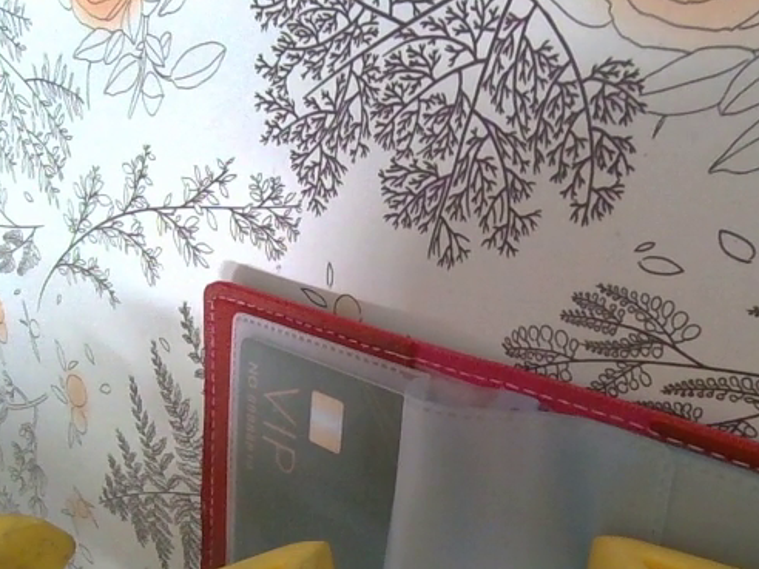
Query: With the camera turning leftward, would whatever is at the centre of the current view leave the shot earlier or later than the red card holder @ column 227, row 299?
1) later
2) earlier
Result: 2
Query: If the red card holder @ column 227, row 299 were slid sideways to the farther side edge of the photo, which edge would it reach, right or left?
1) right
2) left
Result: 1
